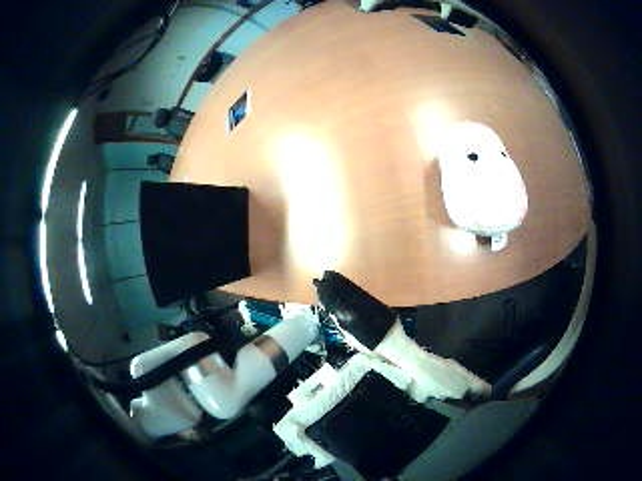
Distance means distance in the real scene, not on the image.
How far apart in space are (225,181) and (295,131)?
0.343m

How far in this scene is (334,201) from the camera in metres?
0.277

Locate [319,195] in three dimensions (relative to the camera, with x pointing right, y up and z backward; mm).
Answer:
(5, 81, -291)

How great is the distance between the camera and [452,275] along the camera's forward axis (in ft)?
0.595

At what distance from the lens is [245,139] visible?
0.406 metres

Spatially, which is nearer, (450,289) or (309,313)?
(450,289)

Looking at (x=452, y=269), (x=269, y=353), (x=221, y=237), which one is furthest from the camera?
(x=221, y=237)

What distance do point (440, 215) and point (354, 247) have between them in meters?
0.152

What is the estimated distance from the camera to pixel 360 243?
0.259 m

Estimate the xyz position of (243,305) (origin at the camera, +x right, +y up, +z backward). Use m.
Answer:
(-0.739, -0.697, -1.344)

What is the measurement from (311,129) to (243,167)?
25.8cm

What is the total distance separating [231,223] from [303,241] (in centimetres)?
21.5

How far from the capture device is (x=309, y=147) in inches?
11.41

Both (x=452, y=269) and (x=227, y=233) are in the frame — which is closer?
(x=452, y=269)

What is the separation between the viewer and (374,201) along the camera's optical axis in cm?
23.8

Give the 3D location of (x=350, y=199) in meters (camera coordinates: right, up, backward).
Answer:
(0.058, 0.066, -0.260)

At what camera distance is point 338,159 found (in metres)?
0.262

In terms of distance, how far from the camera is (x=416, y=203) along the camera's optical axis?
20.4 centimetres

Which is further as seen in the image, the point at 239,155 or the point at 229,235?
the point at 239,155

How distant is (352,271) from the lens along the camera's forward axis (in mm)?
273

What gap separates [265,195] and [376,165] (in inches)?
10.78

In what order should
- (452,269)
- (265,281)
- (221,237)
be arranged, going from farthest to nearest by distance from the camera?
(265,281)
(221,237)
(452,269)

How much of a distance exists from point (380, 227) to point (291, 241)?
0.193 metres
